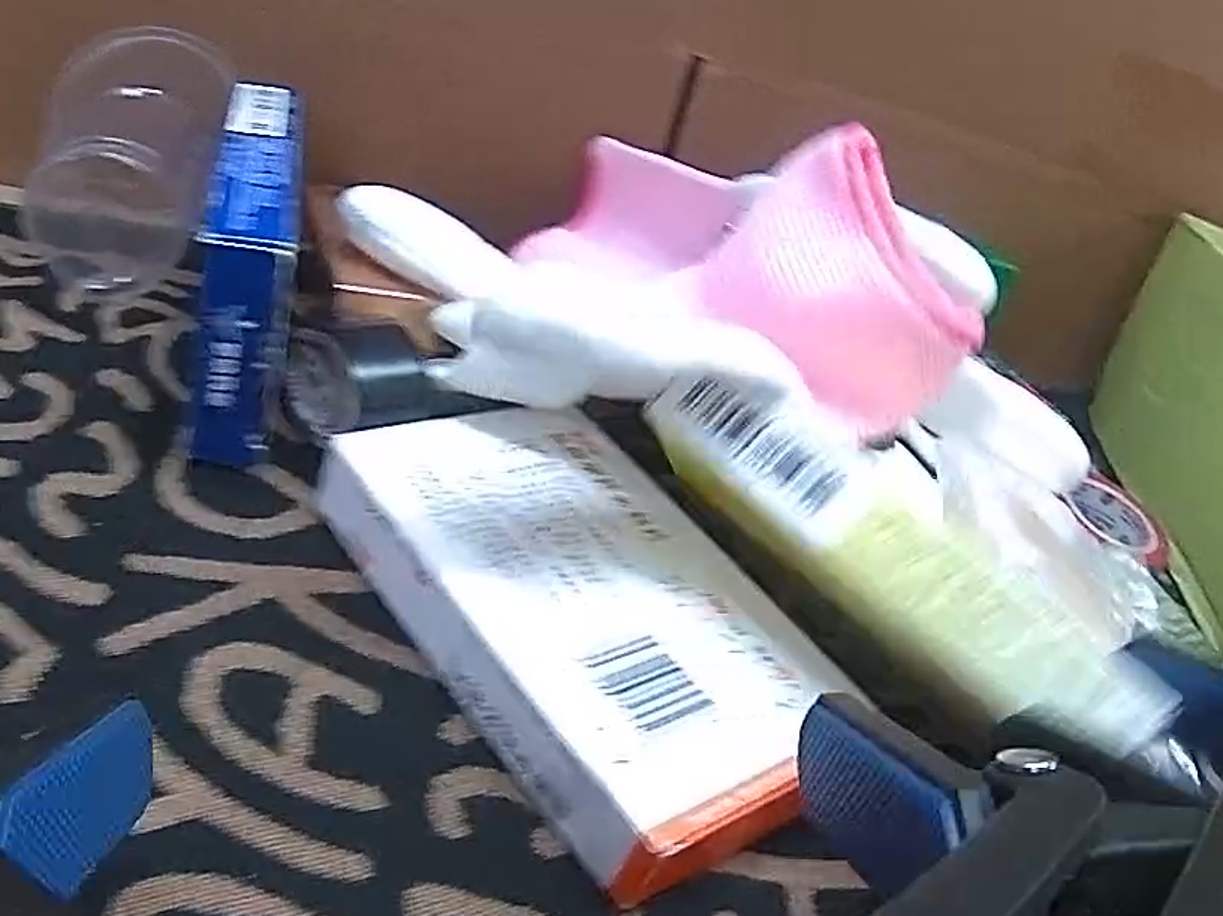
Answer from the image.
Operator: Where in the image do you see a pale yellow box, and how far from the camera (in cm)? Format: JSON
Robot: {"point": [924, 575], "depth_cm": 20.1}
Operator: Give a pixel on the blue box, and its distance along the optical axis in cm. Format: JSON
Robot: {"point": [243, 276], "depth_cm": 22.6}
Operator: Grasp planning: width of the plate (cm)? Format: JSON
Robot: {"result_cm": null}
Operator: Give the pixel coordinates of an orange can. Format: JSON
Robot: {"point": null}
